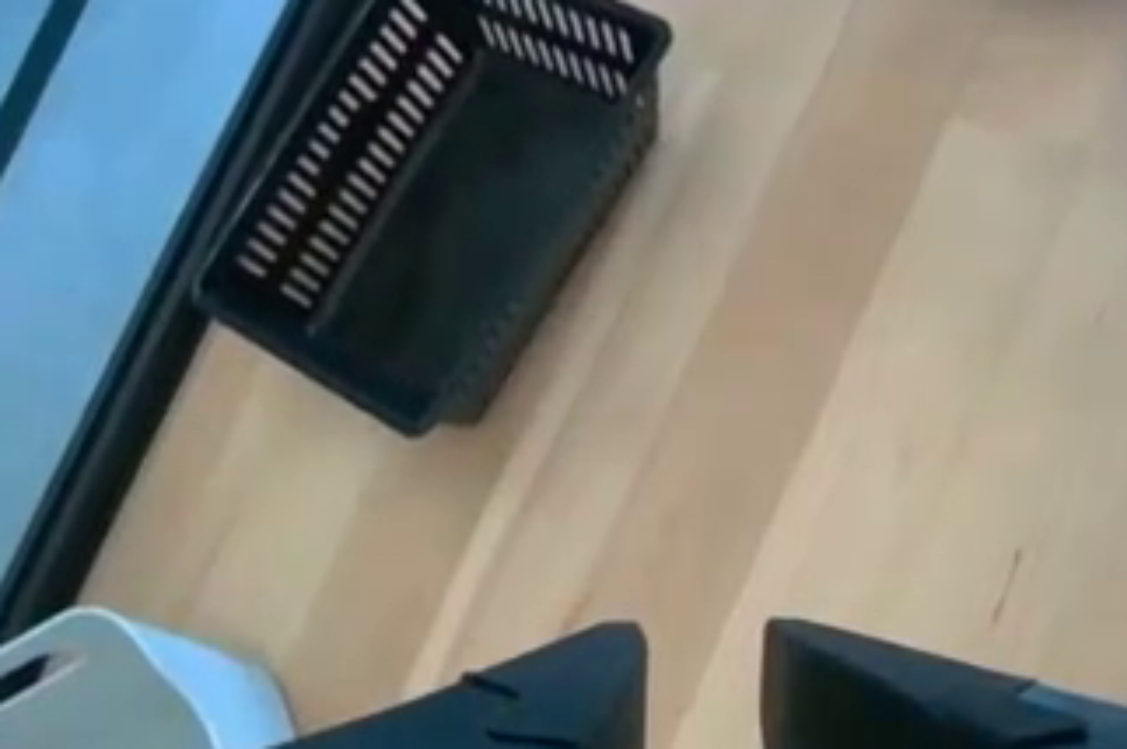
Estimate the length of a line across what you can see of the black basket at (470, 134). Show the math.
Actual span ≈ 11.4 cm
Edges: (313, 91), (578, 256)
Span in pixels = √((578 - 313)² + (256 - 91)²) = 312 px
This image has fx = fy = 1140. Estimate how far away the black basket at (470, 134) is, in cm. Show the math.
Depth = focal length · actual span / span in pixels = 1140 · 11.4 / 312 = 41.7 cm
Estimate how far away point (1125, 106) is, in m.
0.365
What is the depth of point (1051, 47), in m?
0.379
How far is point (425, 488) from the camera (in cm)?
40.3
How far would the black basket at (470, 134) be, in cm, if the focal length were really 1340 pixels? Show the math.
Depth = focal length · actual span / span in pixels = 1340 · 11.4 / 312 = 49.0 cm
